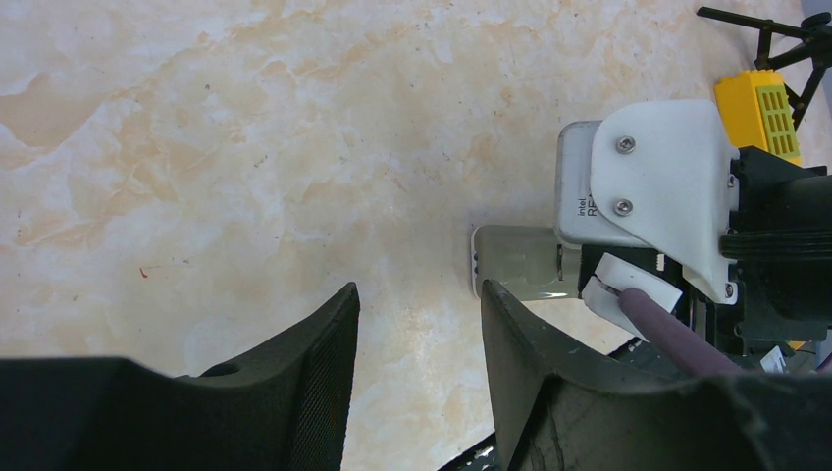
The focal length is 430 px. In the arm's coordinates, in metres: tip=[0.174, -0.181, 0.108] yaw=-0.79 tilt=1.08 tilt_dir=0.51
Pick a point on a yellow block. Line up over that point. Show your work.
Yellow block: at (738, 97)
Spot straight below the gripper: (344, 293)
Gap right in the picture ≈ 0.380 m
Gap up in the picture ≈ 0.191 m
Picture right, in the arm's axes = (cos(yaw), sin(yaw)) = (cos(-0.79), sin(-0.79)) = (0.704, -0.710)
Picture up, in the arm's axes = (-sin(yaw), cos(yaw)) = (0.710, 0.704)
Move = gap right × picture right + gap up × picture up = 0.380 × (0.704, -0.710) + 0.191 × (0.710, 0.704) = (0.403, -0.135) m
Goal = tip + move = (0.174, -0.181) + (0.403, -0.135) = (0.577, -0.316) m
Distance to move = √(0.403² + (-0.135)²) = 0.425 m
Lined up already (within 0.02 m)? 0.425 ≥ 0.02, so no
